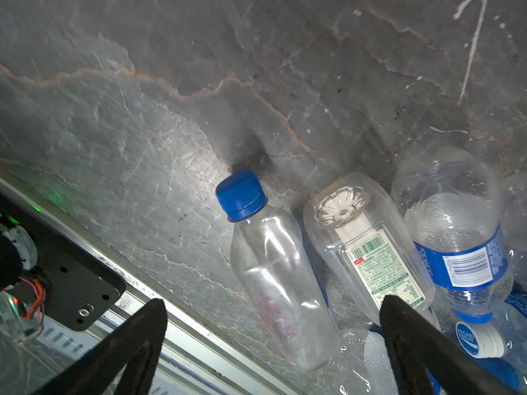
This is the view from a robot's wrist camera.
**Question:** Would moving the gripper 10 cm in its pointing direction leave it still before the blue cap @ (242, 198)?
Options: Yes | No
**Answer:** No

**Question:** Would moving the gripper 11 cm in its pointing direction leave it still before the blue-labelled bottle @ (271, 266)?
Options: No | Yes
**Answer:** No

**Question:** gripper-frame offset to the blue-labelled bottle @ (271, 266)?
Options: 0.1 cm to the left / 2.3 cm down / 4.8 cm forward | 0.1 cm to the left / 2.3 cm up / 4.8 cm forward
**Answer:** 0.1 cm to the left / 2.3 cm down / 4.8 cm forward

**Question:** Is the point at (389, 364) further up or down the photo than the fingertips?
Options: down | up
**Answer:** down

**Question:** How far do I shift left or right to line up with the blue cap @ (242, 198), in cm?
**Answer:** 1.9 cm to the left

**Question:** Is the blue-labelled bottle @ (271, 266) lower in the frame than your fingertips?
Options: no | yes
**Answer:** no

